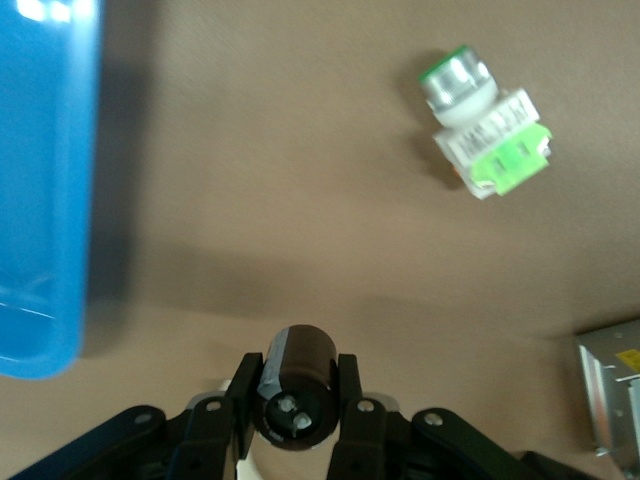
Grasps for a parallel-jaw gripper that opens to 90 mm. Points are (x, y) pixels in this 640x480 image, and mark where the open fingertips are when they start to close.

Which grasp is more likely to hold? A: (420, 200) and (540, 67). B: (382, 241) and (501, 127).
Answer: A

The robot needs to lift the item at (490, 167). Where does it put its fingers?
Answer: [[415, 157], [524, 80]]

